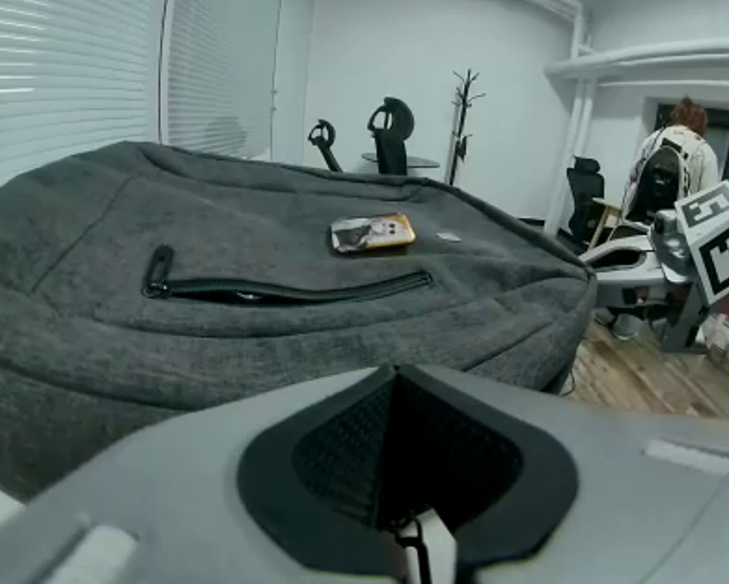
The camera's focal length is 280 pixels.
Operator: How far away does pixel (567, 79) sit from the point where this was shot in meters? Leave out the unit.
Robot: 2.2
Operator: Which is the closer of the two, pixel (606, 381) or pixel (327, 286)?
Robot: pixel (327, 286)
Operator: what depth is pixel (179, 346) at
Answer in meters. Leave out the unit.
Robot: 0.1
Operator: So how far away from us is pixel (232, 83) in this picture in meters? Leave out the unit.
Robot: 0.9
Operator: For this image, determine the depth of pixel (522, 90). Answer in meters. Leave out the unit.
Robot: 2.4
Operator: What's the camera depth reading for pixel (528, 137) in meters? Leave out the unit.
Robot: 2.7
Operator: Distance of pixel (327, 286) relative to pixel (522, 90) in meters? Leave out the unit.
Robot: 3.7
